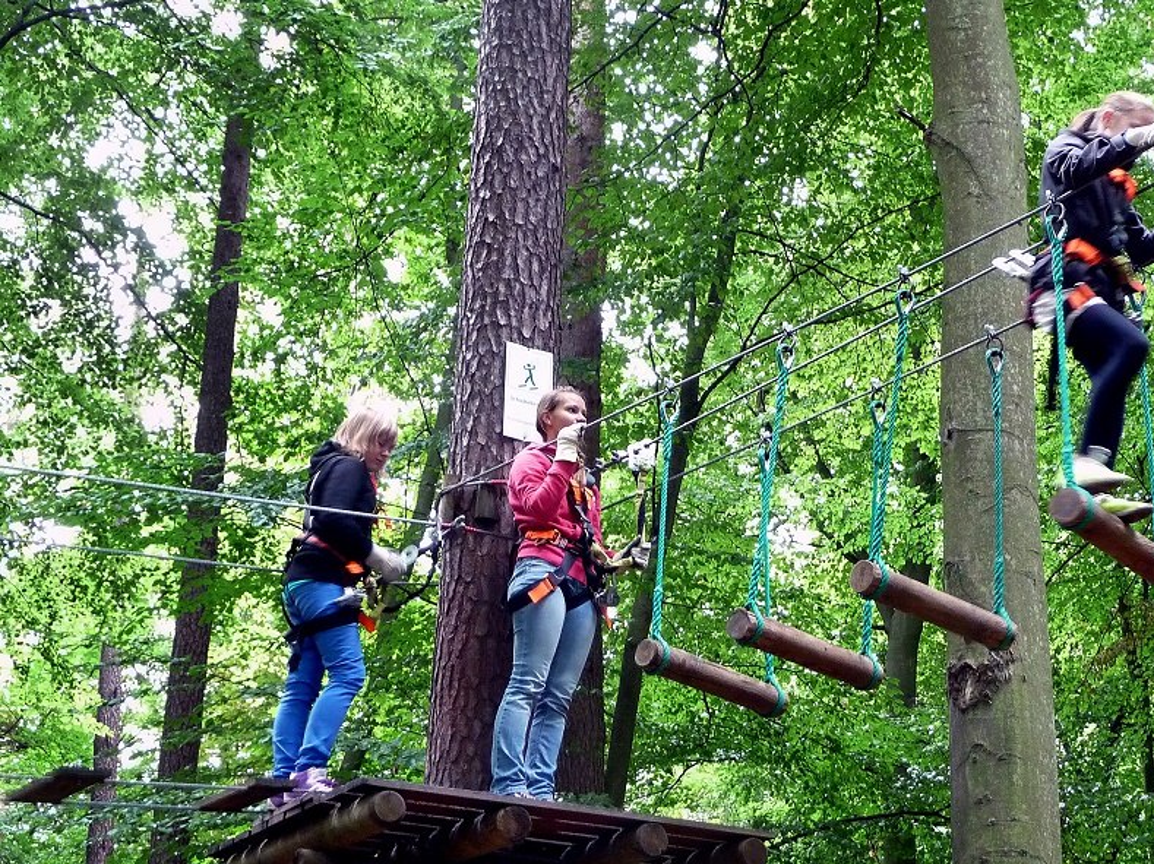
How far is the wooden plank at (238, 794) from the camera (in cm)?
509.8
